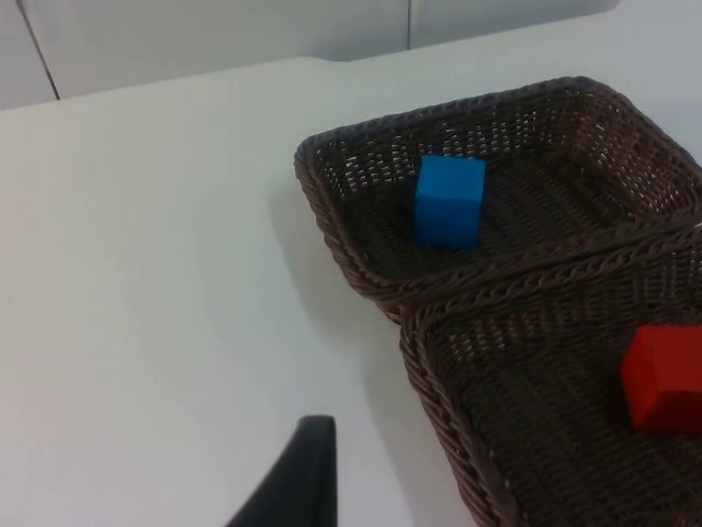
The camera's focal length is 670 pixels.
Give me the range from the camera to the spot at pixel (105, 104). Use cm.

The camera is 70.8 centimetres from the spot at pixel (105, 104).

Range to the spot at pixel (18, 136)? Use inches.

Estimated at 26.5 inches.

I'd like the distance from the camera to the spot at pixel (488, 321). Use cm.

Maybe 45.4 centimetres.

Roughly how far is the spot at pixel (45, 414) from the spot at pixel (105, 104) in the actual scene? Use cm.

It's about 37.3 centimetres.

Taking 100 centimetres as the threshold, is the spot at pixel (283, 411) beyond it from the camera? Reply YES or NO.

NO

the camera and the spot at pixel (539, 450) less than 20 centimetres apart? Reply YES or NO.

NO

